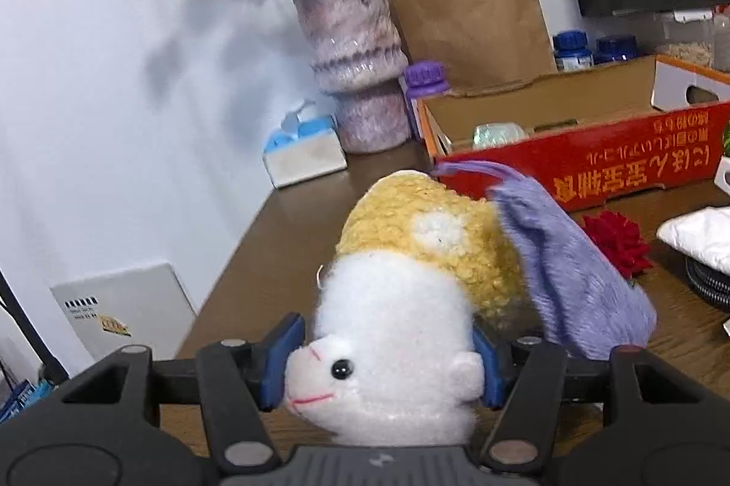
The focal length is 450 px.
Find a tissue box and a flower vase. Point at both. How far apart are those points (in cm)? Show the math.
Tissue box: at (299, 157), depth ~ 57.3 cm
Flower vase: at (360, 61), depth ~ 55.2 cm
Gap across the image ~ 14.3 cm
Depth gap = 57.3 - 55.2 = 2.1 cm
Total distance = sqrt(gap across the image**2 + depth gap**2) = sqrt(14.3**2 + 2.1**2) = 14.5 cm
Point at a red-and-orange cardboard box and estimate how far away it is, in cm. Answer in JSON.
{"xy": [616, 129], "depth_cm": 30.3}
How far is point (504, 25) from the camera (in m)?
0.562
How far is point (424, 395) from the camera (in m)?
0.105
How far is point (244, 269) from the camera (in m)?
0.402
